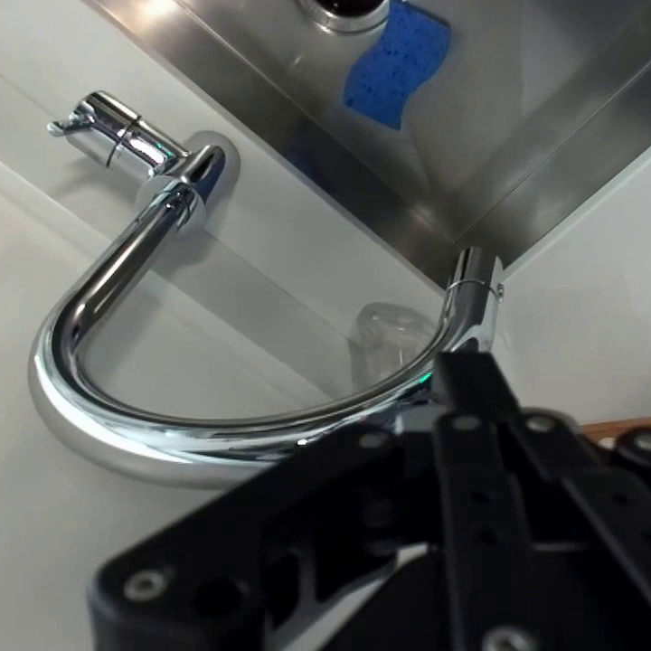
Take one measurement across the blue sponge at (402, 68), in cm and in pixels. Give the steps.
Real size: about 6.6 cm
Endpoints: (369, 48), (425, 82)
Apparent size = sqrt((425 - 369)^2 + (82 - 48)^2) = 66 px
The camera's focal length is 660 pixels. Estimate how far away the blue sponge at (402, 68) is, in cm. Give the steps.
Distance from the camera = focal length * real size / apparent size = 660 * 6.6 / 66 = 66.0 cm
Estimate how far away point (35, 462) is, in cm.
39.3
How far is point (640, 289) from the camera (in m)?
0.609
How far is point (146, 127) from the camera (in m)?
0.505
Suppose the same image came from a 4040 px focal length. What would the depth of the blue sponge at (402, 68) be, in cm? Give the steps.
Distance from the camera = focal length * real size / apparent size = 4040 * 6.6 / 66 = 404.0 cm
